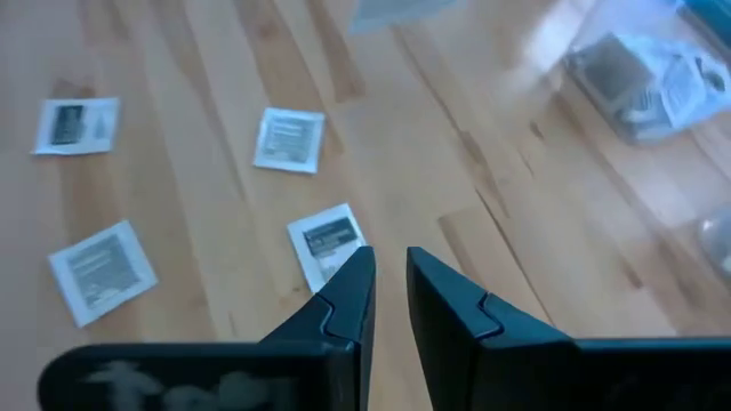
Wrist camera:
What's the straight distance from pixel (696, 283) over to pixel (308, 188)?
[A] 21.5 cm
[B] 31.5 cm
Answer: [B] 31.5 cm
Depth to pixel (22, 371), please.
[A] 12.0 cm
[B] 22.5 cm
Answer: [B] 22.5 cm
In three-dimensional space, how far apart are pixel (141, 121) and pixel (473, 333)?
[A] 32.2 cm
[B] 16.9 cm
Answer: [A] 32.2 cm
